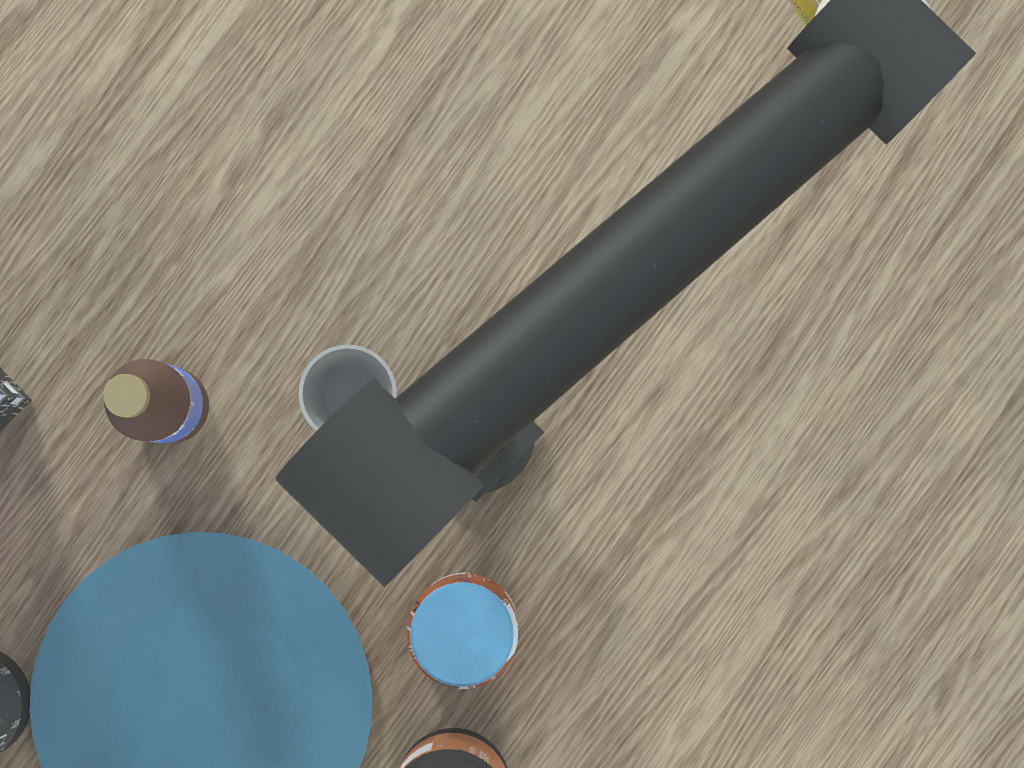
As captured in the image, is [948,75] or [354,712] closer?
[948,75]

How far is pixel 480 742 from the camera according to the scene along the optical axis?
1887mm

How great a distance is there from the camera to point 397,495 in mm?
1231

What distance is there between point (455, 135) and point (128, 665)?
1.600ft

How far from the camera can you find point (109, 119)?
1.962 m

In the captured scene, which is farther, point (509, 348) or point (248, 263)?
point (248, 263)

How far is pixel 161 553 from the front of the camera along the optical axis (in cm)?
193.1

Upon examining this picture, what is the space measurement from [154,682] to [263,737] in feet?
0.313

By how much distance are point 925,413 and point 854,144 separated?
219mm

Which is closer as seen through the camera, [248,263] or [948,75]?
[948,75]

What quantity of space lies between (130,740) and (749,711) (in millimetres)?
483

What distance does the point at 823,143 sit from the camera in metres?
1.353

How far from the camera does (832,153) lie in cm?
136.5

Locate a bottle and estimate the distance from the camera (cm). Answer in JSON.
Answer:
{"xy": [155, 402], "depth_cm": 176.4}

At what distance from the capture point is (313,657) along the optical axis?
76.22 inches

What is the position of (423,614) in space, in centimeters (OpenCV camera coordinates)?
(-6.5, 16.8, 181.5)

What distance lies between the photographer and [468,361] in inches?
50.03

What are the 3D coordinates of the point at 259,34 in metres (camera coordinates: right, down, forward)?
(-0.199, -0.276, 1.964)
